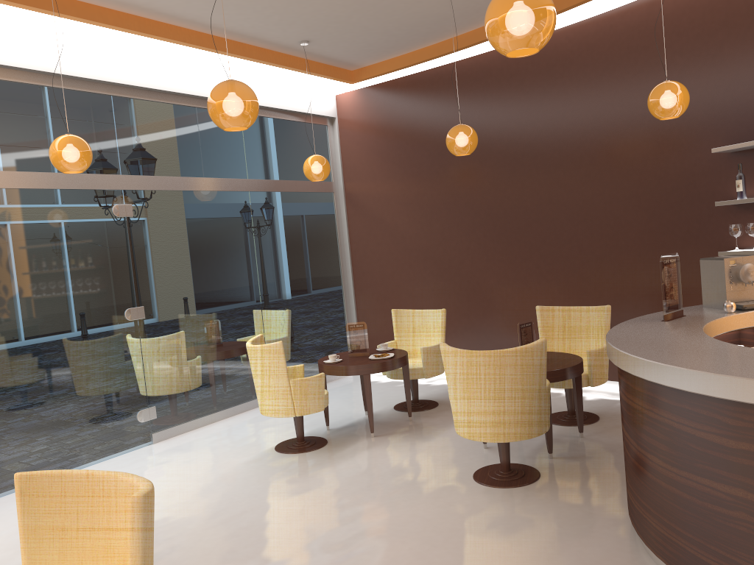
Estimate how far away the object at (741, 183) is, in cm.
539.4
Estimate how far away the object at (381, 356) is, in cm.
616.4
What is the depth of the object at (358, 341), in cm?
634.4
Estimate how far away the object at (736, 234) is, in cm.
549.4
